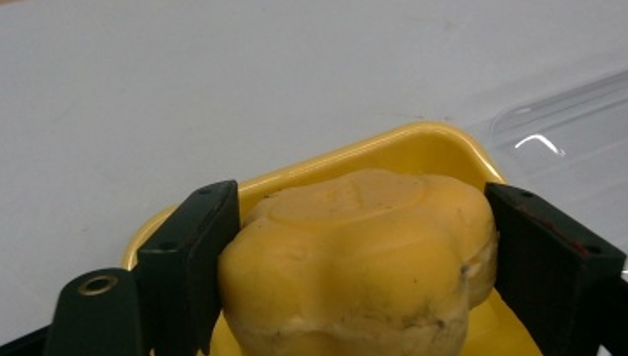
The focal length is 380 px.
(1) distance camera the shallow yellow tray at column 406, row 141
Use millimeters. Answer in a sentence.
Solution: From the viewpoint of this photo, the shallow yellow tray at column 406, row 141 is 140 mm away.
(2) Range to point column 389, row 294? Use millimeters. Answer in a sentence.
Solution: The estimated depth of point column 389, row 294 from the camera is 60 mm.
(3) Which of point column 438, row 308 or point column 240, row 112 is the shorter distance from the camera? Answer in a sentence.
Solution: Comparing how far point column 438, row 308 and point column 240, row 112 are from the camera, the nearer is point column 438, row 308.
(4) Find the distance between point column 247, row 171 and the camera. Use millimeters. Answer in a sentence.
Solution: The camera's distance to point column 247, row 171 comes out to 175 mm.
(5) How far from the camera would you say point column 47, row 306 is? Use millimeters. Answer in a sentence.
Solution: The camera is separated from point column 47, row 306 by 147 mm.
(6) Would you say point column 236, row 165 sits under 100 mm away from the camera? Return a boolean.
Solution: false
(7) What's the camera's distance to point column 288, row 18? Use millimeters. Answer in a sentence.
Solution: Measured from the camera, point column 288, row 18 is 228 mm away.
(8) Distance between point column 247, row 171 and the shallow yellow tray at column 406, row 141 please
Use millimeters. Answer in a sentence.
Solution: The vector from point column 247, row 171 to the shallow yellow tray at column 406, row 141 has a length of 75 mm.
